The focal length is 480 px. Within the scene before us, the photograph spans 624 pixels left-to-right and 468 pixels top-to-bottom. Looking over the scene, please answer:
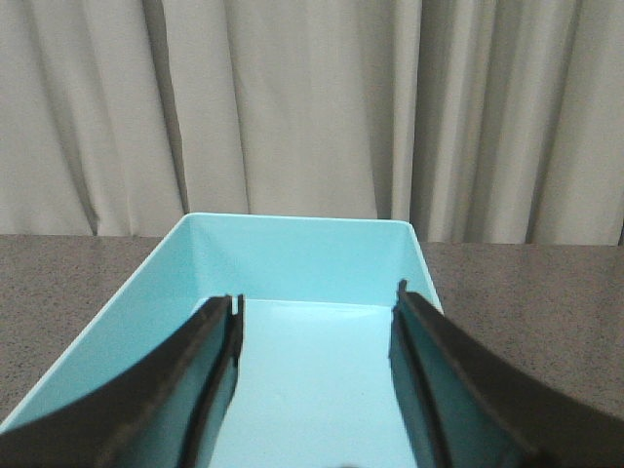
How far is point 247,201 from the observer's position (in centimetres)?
69.5

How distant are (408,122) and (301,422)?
421 mm

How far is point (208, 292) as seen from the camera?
21.19 inches

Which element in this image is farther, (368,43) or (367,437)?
(368,43)

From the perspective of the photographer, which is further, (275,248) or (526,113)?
(526,113)

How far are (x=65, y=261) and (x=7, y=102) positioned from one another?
0.222 meters

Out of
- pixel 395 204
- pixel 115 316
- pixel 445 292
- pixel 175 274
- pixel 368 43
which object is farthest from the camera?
pixel 395 204

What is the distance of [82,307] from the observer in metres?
0.529

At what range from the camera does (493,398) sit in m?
0.070

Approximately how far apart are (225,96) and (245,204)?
0.156 m

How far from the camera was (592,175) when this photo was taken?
677 mm

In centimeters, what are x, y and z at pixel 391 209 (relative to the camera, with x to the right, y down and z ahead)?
(11.7, -0.5, 71.3)

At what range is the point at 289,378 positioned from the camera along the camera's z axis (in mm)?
421

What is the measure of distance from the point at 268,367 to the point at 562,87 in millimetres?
545

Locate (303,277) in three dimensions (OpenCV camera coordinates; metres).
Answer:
(-0.010, 0.071, 0.525)

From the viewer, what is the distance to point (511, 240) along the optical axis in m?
0.716

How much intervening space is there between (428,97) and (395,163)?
10.2 cm

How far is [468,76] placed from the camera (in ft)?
2.109

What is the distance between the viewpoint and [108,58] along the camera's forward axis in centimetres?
60.1

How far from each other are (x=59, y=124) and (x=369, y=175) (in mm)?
429

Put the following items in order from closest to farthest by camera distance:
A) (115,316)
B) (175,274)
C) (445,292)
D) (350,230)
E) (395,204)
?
1. (115,316)
2. (175,274)
3. (350,230)
4. (445,292)
5. (395,204)

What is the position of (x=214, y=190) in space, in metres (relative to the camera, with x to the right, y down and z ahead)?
(-0.138, -0.031, 0.674)
